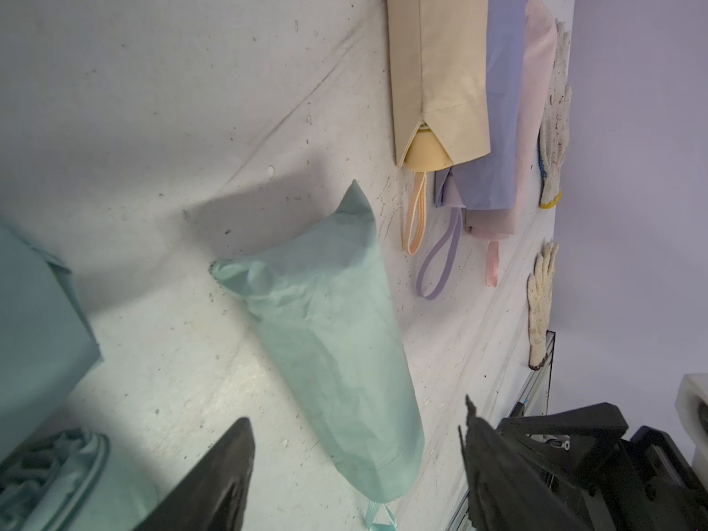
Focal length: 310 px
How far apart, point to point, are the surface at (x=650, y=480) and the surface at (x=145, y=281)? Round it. 0.30 m
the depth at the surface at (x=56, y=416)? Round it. 0.11 m
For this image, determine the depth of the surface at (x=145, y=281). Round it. 0.12 m
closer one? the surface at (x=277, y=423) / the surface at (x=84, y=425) the surface at (x=84, y=425)
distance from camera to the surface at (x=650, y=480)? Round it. 0.19 m
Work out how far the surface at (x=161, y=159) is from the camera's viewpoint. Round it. 0.12 m
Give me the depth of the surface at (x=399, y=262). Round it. 0.23 m
